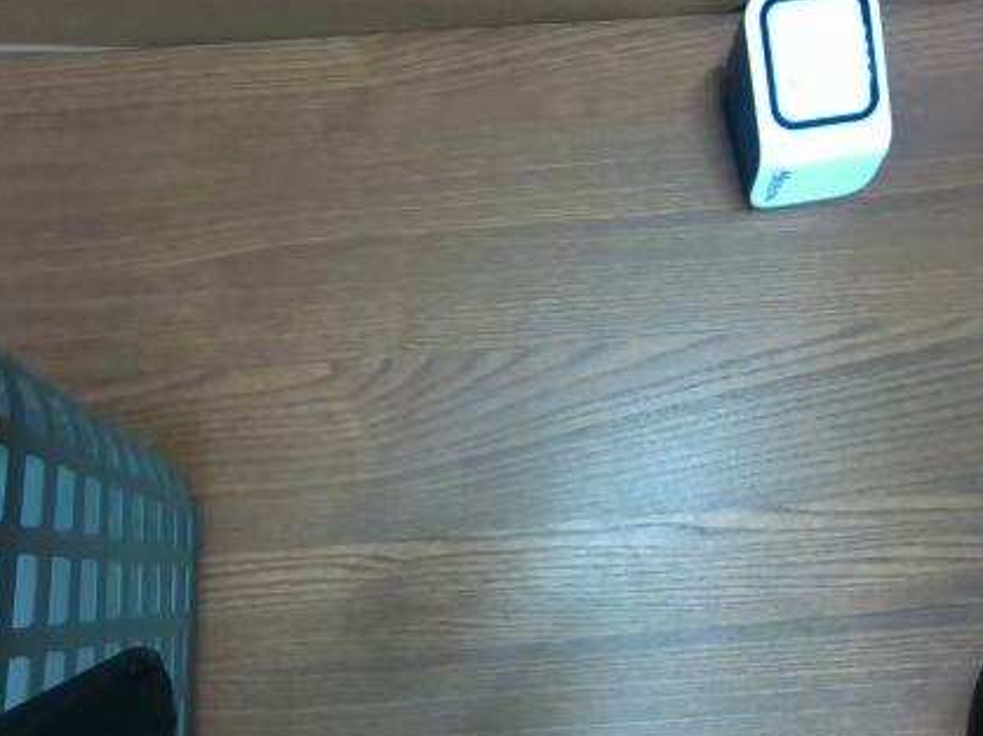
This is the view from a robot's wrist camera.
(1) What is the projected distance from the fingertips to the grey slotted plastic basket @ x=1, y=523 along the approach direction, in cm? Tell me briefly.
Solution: The grey slotted plastic basket is 14.6 centimeters ahead.
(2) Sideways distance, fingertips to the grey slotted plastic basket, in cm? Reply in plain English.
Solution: 18.9 centimeters to the left to line up with the grey slotted plastic basket.
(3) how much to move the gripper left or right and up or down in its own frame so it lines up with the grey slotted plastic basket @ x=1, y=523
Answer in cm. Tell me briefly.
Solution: Move 18.9 centimeters to the left and 7.3 centimeters down.
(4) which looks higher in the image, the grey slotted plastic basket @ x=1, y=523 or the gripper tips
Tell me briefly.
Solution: In the image, the grey slotted plastic basket @ x=1, y=523 appears higher than the gripper tips.
